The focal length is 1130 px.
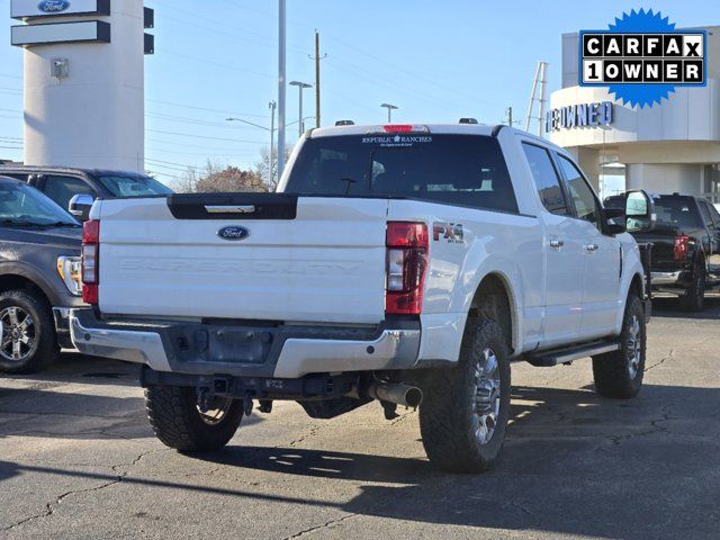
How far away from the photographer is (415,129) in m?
8.02

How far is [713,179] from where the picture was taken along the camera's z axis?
4394 centimetres

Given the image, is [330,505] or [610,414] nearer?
[330,505]

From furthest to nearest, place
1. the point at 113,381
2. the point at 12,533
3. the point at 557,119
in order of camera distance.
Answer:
the point at 557,119
the point at 113,381
the point at 12,533

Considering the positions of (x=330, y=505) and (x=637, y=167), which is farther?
(x=637, y=167)

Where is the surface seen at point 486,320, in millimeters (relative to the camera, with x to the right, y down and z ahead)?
(744, 294, 6660)

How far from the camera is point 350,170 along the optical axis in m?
8.18

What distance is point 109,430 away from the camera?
7980 mm

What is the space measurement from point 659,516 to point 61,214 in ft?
25.6

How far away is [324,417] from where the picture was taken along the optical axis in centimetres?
646

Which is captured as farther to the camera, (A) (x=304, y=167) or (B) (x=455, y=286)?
(A) (x=304, y=167)

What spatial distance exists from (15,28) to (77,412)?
1729 inches

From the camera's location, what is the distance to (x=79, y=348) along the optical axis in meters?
6.51

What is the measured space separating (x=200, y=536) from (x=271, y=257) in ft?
4.95

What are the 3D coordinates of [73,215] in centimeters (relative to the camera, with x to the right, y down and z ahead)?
(-322, -61, 1273)

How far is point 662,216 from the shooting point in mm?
19281

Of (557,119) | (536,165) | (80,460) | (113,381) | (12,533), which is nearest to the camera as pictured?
(12,533)

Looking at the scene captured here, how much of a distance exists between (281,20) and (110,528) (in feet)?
89.2

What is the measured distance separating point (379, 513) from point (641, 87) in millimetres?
34104

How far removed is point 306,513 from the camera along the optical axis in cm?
572

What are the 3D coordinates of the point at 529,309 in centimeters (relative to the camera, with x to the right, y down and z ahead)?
(112, 26, 746)

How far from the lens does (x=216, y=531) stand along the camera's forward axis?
537 cm

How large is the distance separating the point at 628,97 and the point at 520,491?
34677 mm
